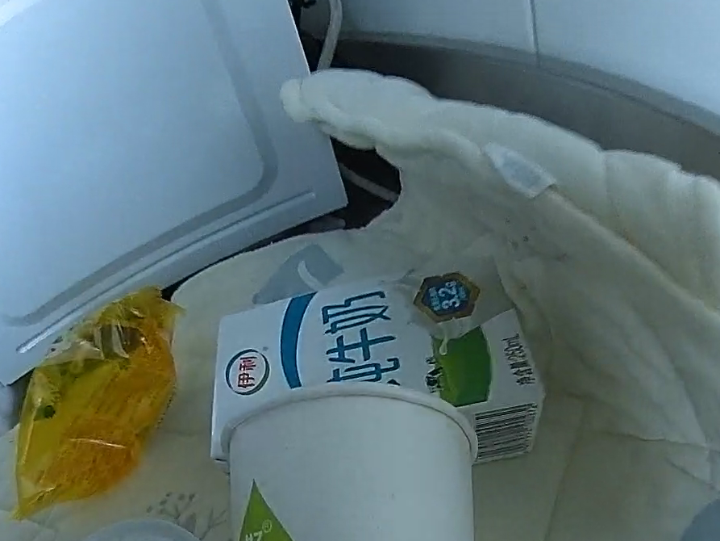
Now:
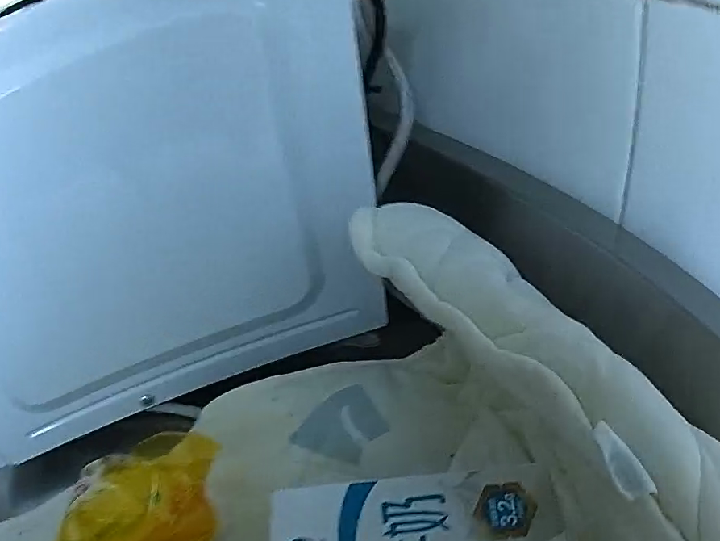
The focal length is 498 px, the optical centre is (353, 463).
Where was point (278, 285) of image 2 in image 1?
[236, 180]
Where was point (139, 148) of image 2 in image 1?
[89, 74]
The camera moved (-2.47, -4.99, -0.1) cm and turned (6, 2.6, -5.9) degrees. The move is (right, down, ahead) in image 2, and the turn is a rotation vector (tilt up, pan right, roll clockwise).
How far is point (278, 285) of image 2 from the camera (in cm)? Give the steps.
Match in image 1: (236, 180)
Lens distortion: too large to triangulate
Depth by eye ≈ 29.5 cm
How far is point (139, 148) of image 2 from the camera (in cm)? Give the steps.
Match in image 1: (89, 74)
Lens distortion: too large to triangulate
Depth by eye ≈ 20.0 cm
